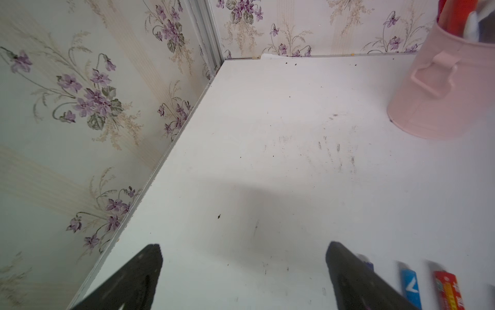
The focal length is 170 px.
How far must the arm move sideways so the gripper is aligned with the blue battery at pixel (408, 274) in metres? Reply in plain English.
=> From here, 0.149 m right.
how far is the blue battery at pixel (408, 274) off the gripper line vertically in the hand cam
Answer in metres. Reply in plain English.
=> Approximately 0.076 m down.
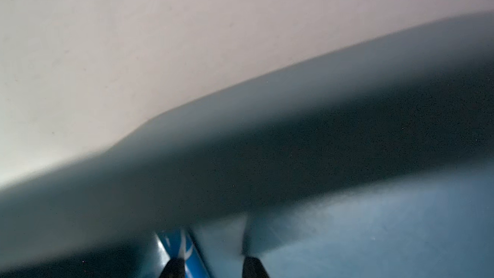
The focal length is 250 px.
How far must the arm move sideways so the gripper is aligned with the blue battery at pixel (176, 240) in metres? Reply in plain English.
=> From here, 0.016 m left.
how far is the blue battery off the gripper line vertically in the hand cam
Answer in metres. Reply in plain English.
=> Approximately 0.006 m up.
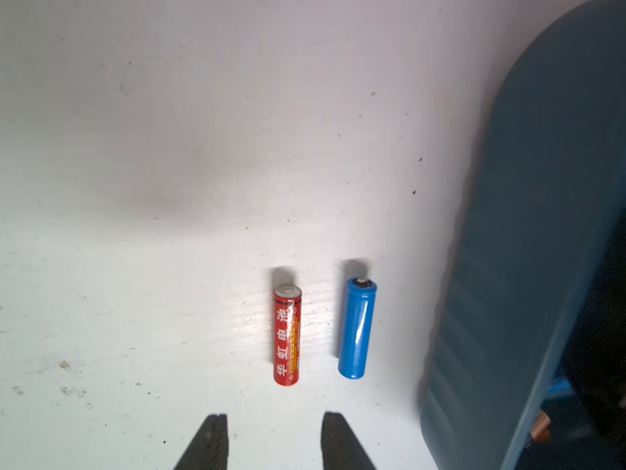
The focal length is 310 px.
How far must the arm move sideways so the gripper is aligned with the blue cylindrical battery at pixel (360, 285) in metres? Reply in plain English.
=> From here, 0.037 m right.
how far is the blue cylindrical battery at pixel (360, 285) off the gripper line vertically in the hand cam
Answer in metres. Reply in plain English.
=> Approximately 0.012 m up.
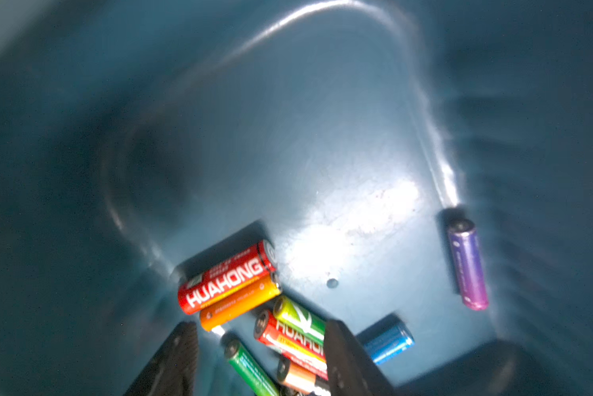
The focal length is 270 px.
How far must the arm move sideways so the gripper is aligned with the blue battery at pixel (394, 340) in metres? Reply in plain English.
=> From here, 0.067 m right.
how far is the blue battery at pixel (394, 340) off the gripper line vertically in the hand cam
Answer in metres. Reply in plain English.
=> Approximately 0.041 m down.
